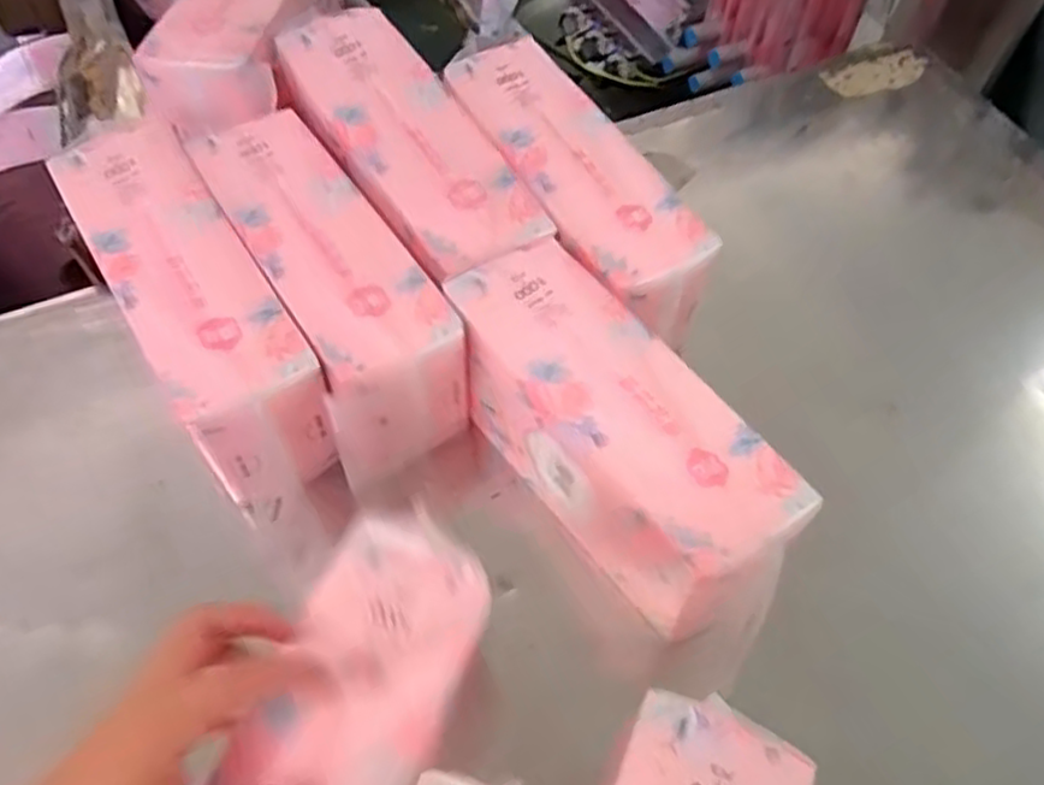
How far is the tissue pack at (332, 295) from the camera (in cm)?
59.4
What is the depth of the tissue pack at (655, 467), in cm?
53.6
